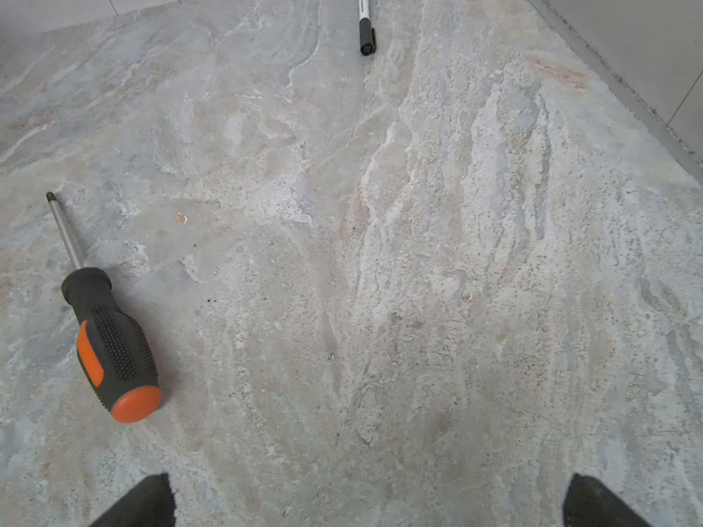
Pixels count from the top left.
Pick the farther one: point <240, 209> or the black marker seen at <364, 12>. It's the black marker seen at <364, 12>.
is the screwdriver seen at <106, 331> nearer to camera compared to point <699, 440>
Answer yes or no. No
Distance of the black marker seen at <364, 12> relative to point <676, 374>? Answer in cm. ~35.4 centimetres
